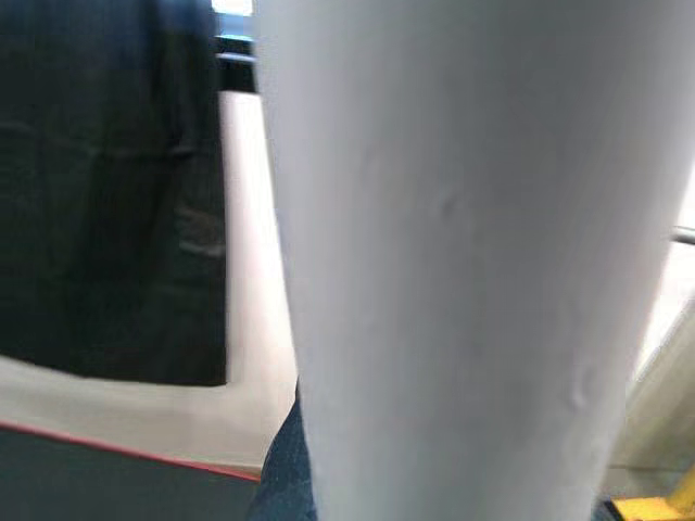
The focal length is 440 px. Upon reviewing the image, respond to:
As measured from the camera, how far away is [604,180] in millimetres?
68

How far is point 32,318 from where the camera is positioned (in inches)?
25.97

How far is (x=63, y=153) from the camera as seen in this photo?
541 millimetres

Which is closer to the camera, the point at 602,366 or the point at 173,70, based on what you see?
the point at 602,366

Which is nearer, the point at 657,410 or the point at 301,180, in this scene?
the point at 301,180

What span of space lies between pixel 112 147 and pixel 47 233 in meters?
0.165

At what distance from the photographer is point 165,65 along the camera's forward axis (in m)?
0.500

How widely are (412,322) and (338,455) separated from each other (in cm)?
2.5

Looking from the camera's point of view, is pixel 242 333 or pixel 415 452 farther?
pixel 242 333

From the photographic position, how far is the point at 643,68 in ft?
0.209

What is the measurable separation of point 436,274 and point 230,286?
62.8 centimetres

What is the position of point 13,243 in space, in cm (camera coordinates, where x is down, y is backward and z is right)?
(-1.7, -60.0, -45.9)

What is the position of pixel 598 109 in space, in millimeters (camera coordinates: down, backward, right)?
(-22, -64, 37)

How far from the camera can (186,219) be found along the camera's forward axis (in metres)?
0.596

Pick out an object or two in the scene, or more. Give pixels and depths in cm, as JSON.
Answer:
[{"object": "broom handle", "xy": [467, 271], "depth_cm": 6.9}]

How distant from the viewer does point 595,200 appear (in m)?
0.068

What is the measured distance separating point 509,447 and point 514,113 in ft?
0.184

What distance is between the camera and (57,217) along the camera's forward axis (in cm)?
58.0
